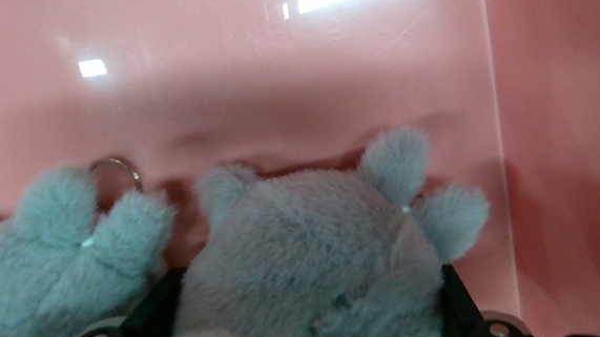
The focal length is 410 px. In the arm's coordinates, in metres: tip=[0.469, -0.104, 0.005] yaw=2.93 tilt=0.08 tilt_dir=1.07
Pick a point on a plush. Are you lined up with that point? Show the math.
Plush: pixel (314, 272)
Going straight down, the gripper lands at: (314, 256)
Error right in the image ≈ 0.005 m
Error up in the image ≈ 0.027 m (measured parallel to the ground, though from here the point appears below the landing spot)
Image right, in the arm's axes = (cos(yaw), sin(yaw)) = (cos(2.93), sin(2.93)) = (-0.978, 0.210)
Image up, in the arm's axes = (-sin(yaw), cos(yaw)) = (-0.210, -0.978)
Move = error right × image right + error up × image up = 0.005 × (-0.978, 0.210) + 0.027 × (-0.210, -0.978) = (-0.011, -0.025) m
Target = tip + move = (0.469, -0.104) + (-0.011, -0.025) = (0.458, -0.129) m
Length of the move = √((-0.011)² + (-0.025)²) = 0.027 m
Lined up (within 0.02 m)? 0.027 ≥ 0.02, so no
